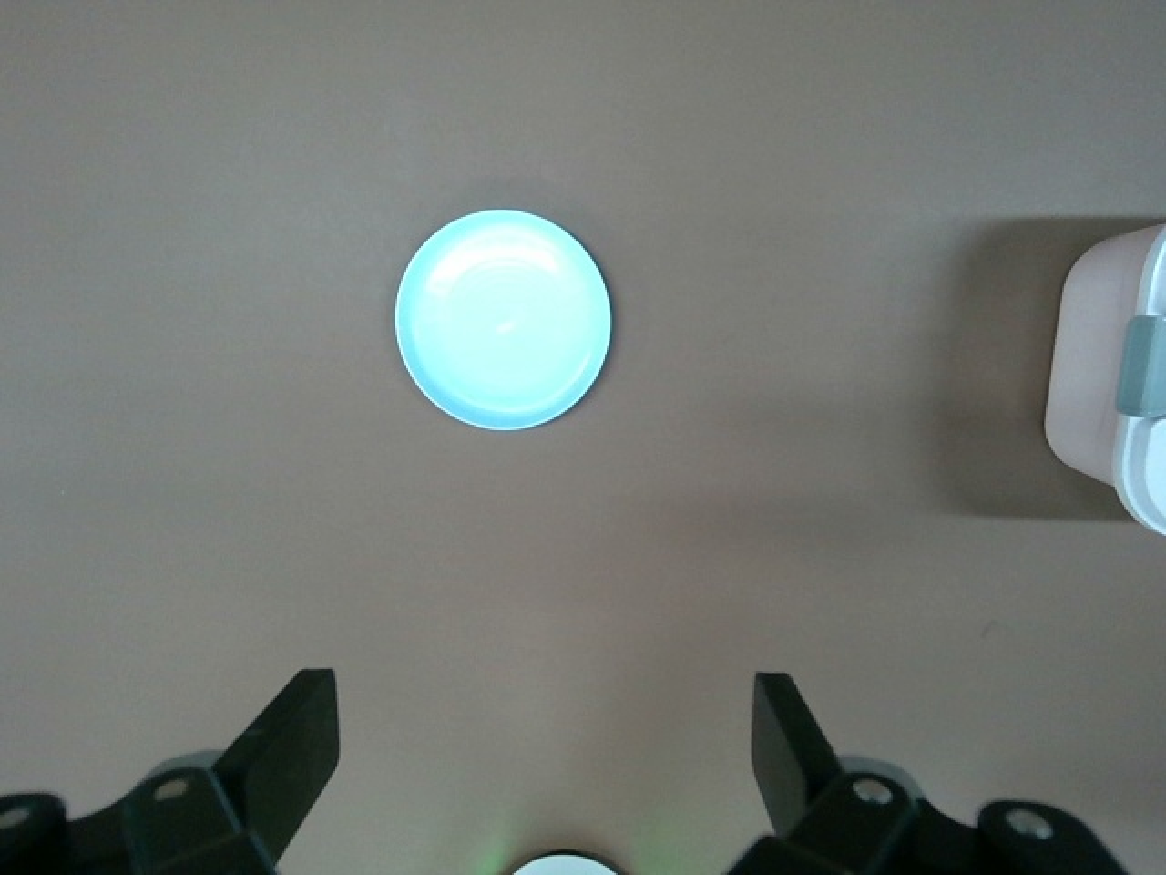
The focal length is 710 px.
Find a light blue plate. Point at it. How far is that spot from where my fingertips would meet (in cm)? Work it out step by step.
Where the fingertips would meet: pixel (544, 712), depth ≈ 16.4 cm
Light blue plate: pixel (501, 319), depth ≈ 61.2 cm
Ahead = object depth - fingertip depth = 61.2 - 16.4 = 44.8 cm
Right of the fingertips ≈ -6.5 cm
Down from the fingertips ≈ -17.1 cm
Distance = sqrt(ahead^2 + right^2 + down^2) = sqrt(44.8^2 + (-6.5)^2 + (-17.1)^2) = 48.4 cm
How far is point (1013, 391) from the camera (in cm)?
60.3
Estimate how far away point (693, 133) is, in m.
0.579
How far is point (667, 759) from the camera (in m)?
0.691
